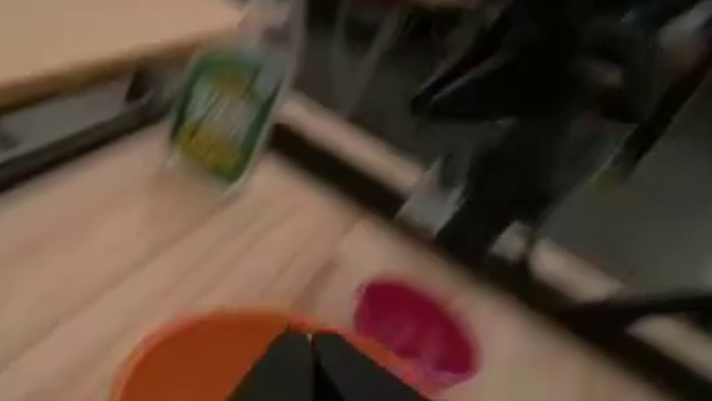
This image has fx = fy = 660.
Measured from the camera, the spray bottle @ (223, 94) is 25.2 inches away.
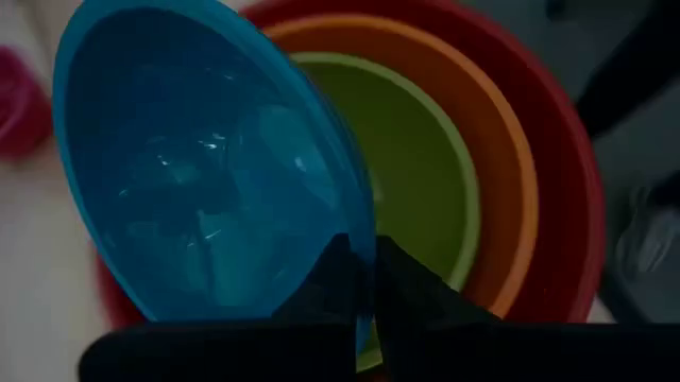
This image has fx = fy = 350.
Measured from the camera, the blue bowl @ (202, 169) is 6.1 inches away.
